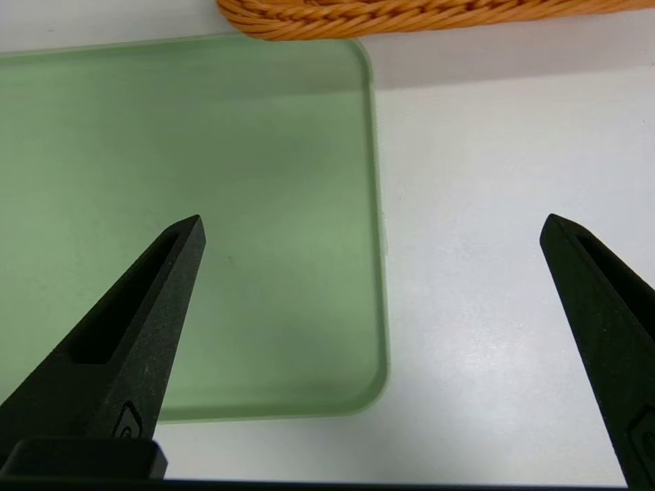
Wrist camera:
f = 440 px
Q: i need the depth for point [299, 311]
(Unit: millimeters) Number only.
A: 321
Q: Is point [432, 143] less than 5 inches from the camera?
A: no
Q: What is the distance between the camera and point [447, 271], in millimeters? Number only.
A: 316
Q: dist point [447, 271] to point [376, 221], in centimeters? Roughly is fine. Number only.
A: 6
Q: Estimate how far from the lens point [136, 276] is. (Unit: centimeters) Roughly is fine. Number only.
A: 9
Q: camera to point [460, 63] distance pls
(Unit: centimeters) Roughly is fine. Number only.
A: 31
